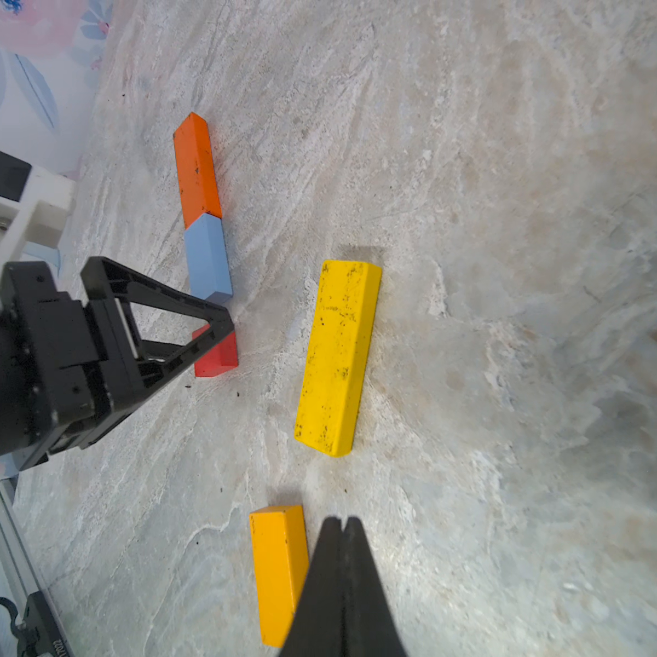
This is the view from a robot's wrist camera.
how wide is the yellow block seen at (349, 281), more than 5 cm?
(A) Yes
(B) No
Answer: (B) No
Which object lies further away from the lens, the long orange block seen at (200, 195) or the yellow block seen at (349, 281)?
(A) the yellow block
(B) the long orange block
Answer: (B) the long orange block
